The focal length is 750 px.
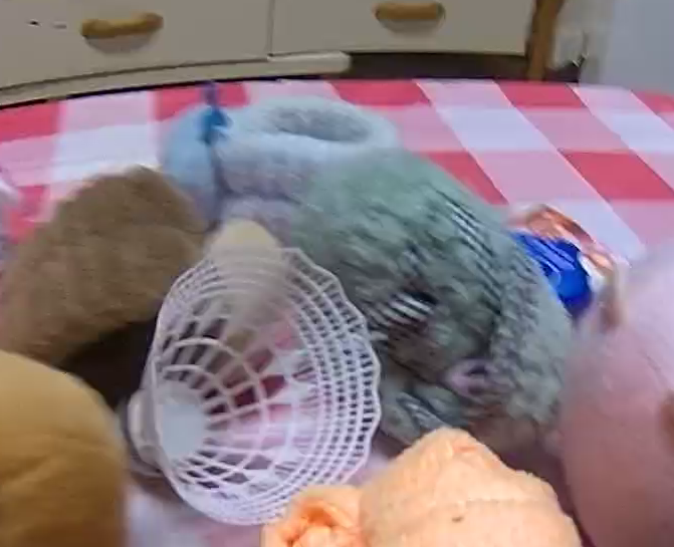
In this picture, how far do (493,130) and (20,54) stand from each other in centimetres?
105.4

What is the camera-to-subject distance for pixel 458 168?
363 millimetres

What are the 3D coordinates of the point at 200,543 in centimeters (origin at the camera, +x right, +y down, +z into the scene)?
(-3.8, 7.1, 19.1)

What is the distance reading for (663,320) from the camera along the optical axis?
144mm

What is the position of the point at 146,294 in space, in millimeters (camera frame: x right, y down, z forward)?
(-48, 4, 184)

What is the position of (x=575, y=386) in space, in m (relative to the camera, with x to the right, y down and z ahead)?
(0.054, 0.025, 0.163)

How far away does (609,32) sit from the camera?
4.554ft

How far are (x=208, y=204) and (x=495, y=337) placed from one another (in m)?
0.140

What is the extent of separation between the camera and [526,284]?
0.626ft

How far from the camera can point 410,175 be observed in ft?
0.667

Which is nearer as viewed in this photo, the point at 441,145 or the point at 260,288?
the point at 260,288

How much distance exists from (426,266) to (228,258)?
50 mm

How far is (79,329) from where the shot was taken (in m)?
0.181

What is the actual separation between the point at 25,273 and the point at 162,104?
231 mm

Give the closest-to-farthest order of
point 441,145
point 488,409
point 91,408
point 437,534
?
point 437,534, point 91,408, point 488,409, point 441,145

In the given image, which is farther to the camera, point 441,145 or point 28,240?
point 441,145

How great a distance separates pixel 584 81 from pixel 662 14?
9.09 inches

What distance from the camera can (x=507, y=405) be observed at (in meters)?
0.184

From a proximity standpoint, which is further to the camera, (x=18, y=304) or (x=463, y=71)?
(x=463, y=71)

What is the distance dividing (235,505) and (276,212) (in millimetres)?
125

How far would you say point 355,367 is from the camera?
0.192 m

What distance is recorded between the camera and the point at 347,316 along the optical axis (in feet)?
0.631

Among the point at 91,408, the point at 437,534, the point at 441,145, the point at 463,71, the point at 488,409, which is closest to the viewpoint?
the point at 437,534
